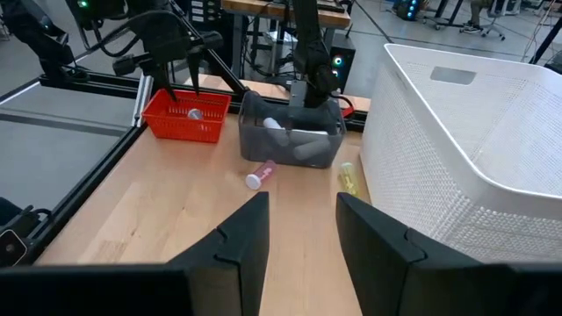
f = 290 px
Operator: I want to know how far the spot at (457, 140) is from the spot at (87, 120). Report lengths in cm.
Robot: 227.4cm
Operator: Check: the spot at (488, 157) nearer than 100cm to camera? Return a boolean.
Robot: True
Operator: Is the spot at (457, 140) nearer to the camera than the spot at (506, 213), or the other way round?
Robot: The spot at (506, 213)
